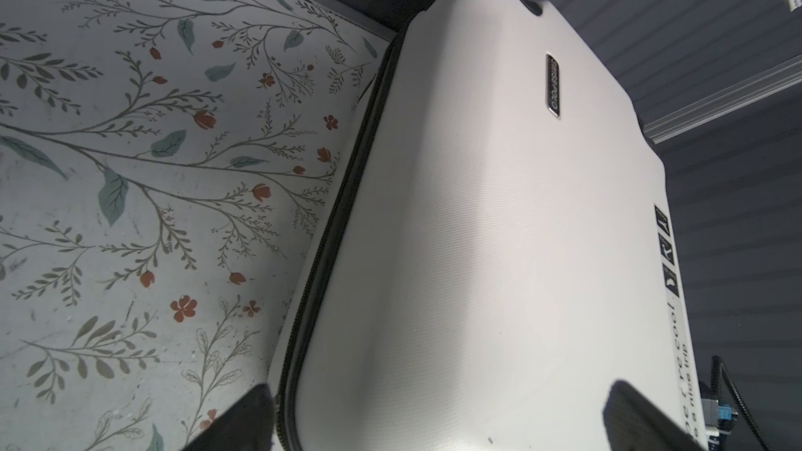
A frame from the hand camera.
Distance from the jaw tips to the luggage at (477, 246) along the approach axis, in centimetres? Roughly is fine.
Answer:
Approximately 7 centimetres.
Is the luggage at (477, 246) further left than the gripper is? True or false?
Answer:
False.
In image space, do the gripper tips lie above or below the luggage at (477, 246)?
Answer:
Below.
